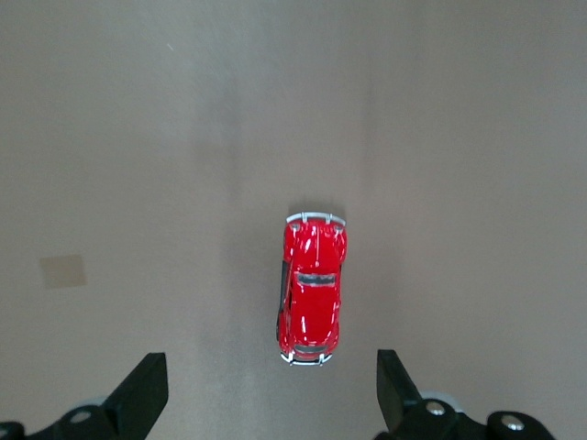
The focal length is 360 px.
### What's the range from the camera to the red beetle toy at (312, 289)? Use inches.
9.1 in.

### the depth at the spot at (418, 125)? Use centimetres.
25.9 cm.

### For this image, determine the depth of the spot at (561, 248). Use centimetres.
28.3 cm.

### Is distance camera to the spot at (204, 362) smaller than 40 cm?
Yep.

